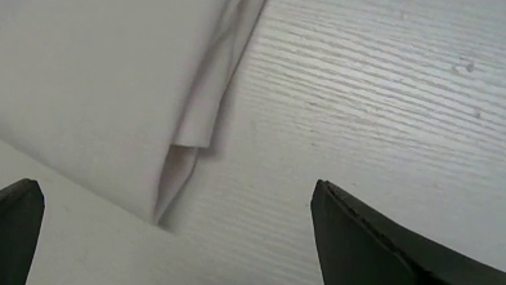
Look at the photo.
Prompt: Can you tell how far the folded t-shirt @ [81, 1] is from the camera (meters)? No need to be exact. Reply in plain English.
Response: 0.32 m, roughly.

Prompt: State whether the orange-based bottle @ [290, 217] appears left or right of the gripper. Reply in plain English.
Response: This photo doesn't show any orange-based bottle.

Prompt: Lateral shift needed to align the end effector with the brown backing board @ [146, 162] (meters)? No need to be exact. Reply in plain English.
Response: No brown backing board in view, so I can't say.

